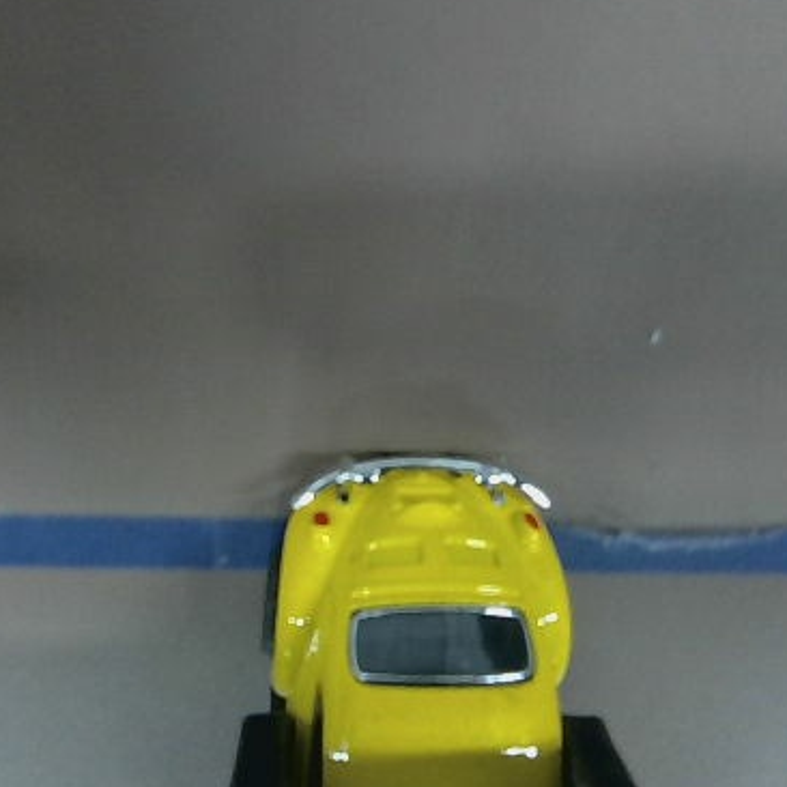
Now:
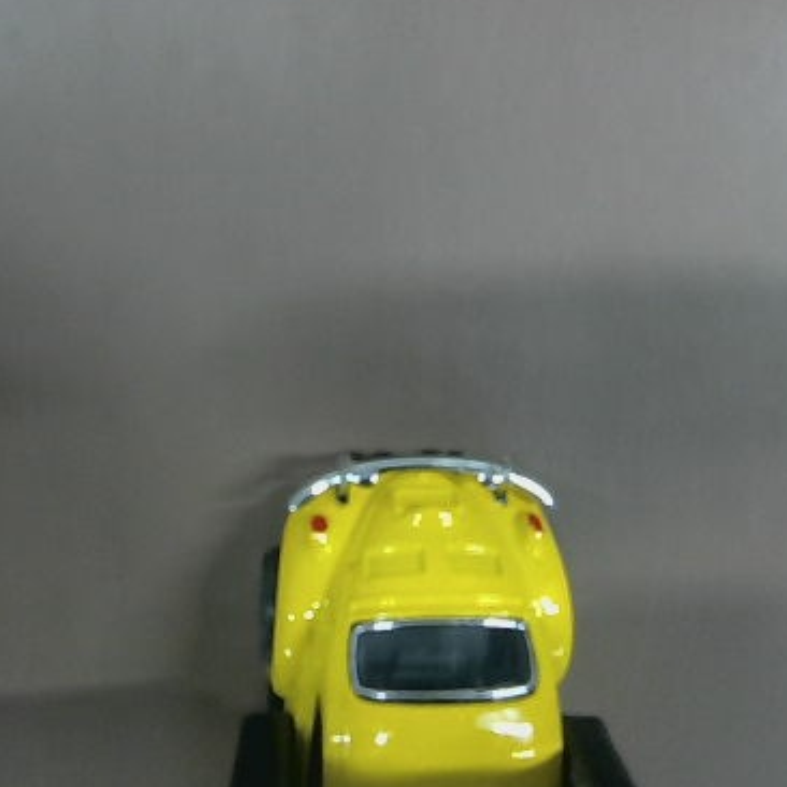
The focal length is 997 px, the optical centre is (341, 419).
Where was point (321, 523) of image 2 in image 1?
moved
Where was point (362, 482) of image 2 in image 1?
moved
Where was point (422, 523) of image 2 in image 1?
moved
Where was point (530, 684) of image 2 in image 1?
moved
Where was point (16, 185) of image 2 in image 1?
out of view
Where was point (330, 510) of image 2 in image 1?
moved
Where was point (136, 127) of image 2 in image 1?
out of view
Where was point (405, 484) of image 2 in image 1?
moved
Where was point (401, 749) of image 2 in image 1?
moved
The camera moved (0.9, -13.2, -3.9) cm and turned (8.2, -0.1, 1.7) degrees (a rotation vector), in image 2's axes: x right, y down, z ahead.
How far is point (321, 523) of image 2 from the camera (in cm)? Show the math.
In image 1: it moved, so can't triangulate
Depth by eye: about 15.5 cm
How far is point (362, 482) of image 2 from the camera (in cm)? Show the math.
In image 1: it moved, so can't triangulate
Depth by eye: about 16.0 cm
